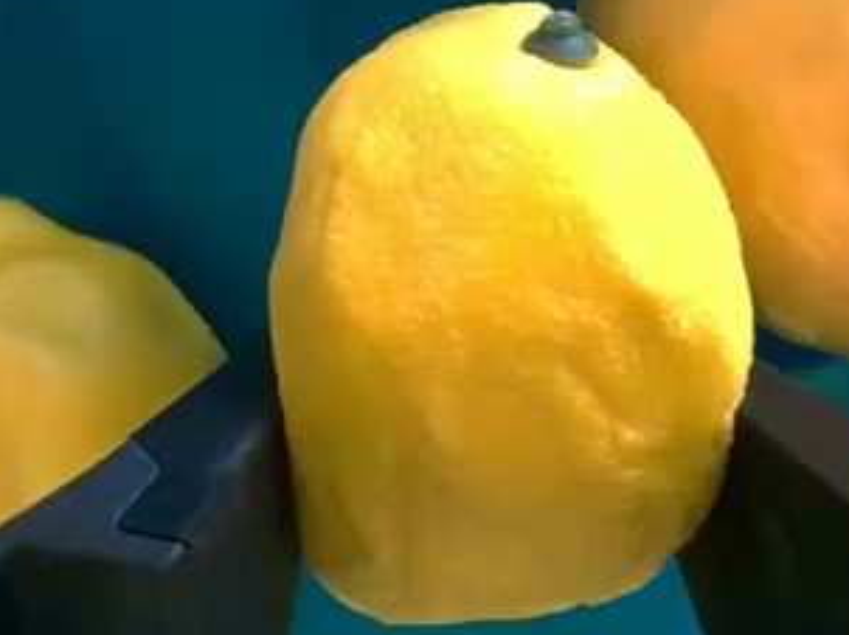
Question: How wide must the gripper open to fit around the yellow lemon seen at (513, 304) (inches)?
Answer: Approximately 1.7 in

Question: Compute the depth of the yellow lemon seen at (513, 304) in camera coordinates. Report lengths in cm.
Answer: Approximately 7.6 cm

